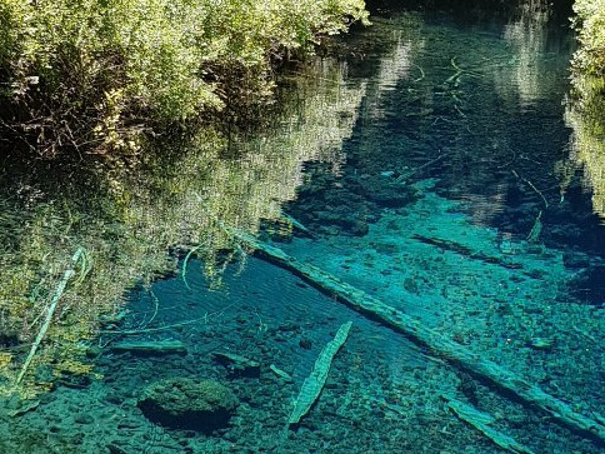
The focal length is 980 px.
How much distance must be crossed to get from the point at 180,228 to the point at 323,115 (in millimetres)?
6111

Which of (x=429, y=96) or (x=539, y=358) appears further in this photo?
(x=429, y=96)

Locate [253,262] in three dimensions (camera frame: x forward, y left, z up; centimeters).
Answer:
(979, 48, -35)

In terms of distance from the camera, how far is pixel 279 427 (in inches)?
270

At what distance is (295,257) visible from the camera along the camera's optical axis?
993 cm

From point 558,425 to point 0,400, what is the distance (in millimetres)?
3932

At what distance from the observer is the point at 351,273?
9561 mm

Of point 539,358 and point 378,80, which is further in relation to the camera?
point 378,80

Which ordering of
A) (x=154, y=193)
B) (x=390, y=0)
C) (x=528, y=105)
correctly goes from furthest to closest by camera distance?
(x=390, y=0), (x=528, y=105), (x=154, y=193)

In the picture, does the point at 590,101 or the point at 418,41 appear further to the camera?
the point at 418,41

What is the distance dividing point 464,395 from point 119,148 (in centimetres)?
720

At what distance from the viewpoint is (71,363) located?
299 inches

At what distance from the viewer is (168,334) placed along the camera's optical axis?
26.7ft

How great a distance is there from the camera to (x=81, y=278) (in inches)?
359

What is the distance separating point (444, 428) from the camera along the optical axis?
690cm

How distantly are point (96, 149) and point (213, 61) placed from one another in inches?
115

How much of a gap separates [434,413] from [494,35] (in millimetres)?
19062

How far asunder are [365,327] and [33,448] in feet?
10.1

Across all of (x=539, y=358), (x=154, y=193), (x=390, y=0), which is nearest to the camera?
(x=539, y=358)

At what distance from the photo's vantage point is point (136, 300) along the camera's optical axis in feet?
28.8

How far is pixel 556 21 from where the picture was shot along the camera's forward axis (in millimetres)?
27487

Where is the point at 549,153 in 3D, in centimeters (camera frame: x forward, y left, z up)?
(1434, -368, 110)

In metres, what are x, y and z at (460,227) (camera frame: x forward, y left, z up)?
(11.17, -1.83, 0.00)
